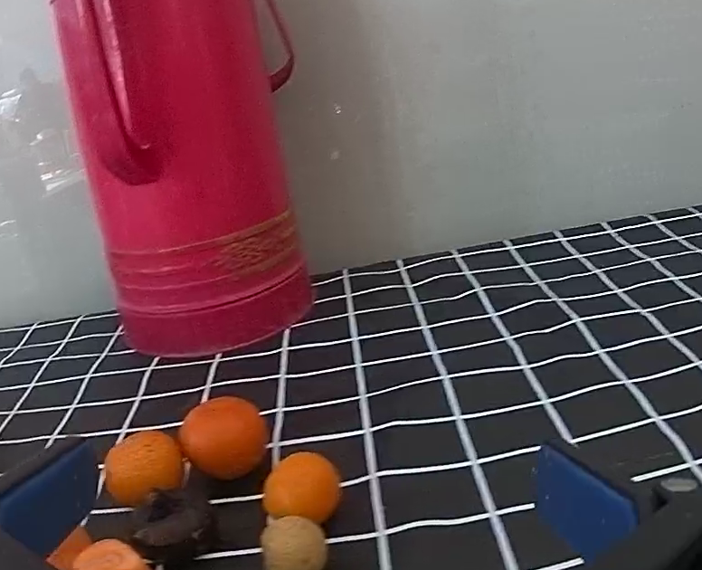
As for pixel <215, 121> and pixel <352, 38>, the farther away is pixel <352, 38>.
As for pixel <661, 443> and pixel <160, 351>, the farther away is pixel <160, 351>.
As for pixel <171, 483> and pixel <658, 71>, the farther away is pixel <658, 71>.
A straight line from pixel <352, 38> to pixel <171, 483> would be 0.394 m long.
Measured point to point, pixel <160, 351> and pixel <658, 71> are 0.494 m apart.
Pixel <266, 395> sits 0.384 m from the camera.
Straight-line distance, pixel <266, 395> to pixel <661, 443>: 0.218 m.
